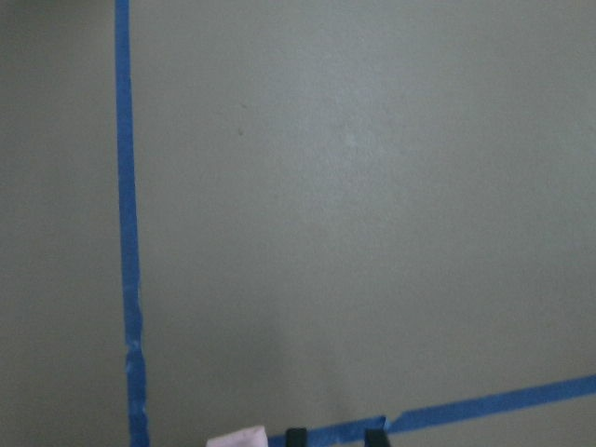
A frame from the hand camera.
point (x=103, y=180) z-depth - 266 mm
foreground pick, point (x=440, y=340) vs point (x=482, y=93) - point (x=440, y=340)
point (x=287, y=256) z-depth - 259 mm
Euclidean point (x=103, y=180)–point (x=440, y=340) - 224 mm
point (x=303, y=383) range from camera - 235 mm
